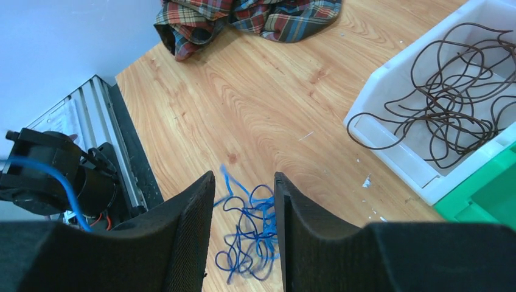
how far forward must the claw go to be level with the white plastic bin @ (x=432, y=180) around 4.3 cm
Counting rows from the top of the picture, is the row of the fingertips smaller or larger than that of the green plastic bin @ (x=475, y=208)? smaller
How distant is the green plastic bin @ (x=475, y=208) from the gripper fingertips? around 19.6 cm
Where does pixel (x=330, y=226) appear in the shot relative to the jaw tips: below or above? below
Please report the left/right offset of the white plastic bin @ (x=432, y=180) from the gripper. right by 16.3 cm
